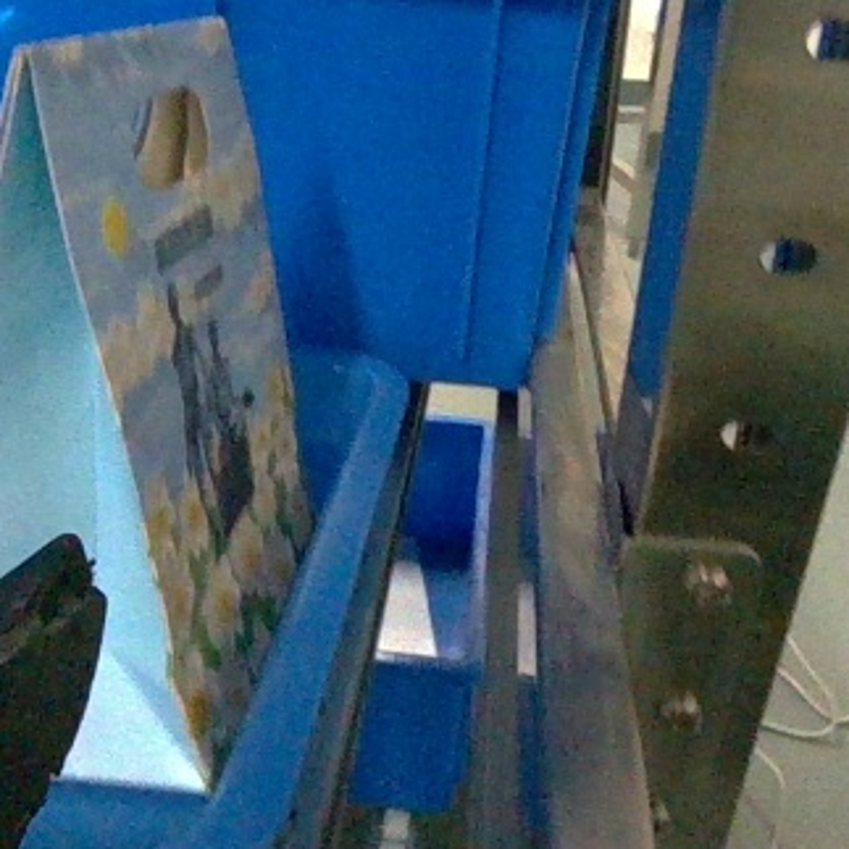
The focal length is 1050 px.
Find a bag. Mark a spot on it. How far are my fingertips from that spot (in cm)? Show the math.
Where the fingertips would meet: at (533, 568), depth ≈ 10.1 cm
Bag: at (137, 395), depth ≈ 21.0 cm
Forward = object depth − fingertip depth = 21.0 − 10.1 = 10.9 cm
Right of the fingertips ≈ -7.0 cm
Down from the fingertips ≈ -1.0 cm
Total distance = √(forward² + right² + down²) = √(10.9² + (-7.0)² + (-1.0)²) = 13.0 cm
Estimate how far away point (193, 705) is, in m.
0.222
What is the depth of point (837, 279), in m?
0.240
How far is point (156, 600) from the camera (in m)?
0.210
